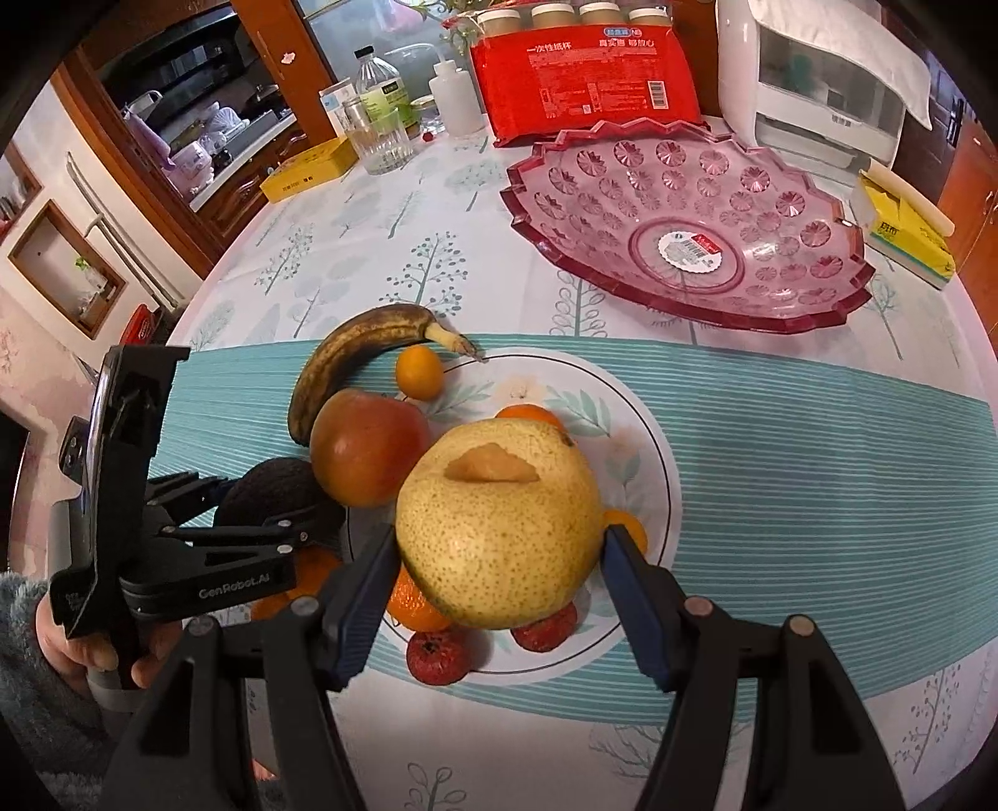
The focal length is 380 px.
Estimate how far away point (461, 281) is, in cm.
29.2
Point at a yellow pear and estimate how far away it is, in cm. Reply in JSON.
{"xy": [500, 508], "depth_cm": 9.5}
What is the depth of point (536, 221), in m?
0.213
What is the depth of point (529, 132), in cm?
36.3
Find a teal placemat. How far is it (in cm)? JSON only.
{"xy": [788, 524], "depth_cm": 16.6}
